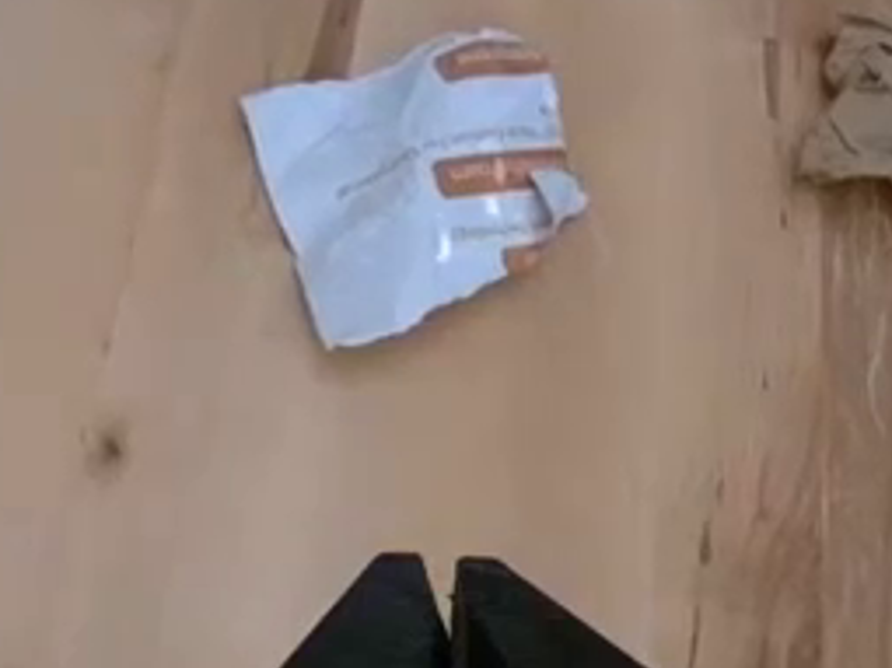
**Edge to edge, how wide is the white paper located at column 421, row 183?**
Roughly 75 millimetres.

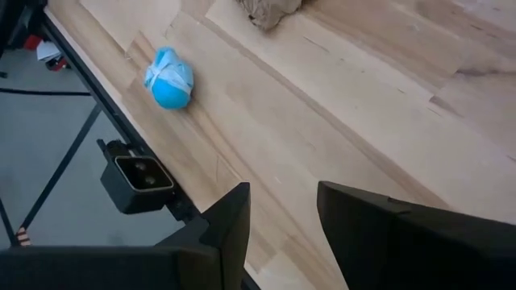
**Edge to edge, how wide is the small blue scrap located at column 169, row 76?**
Roughly 47 millimetres.

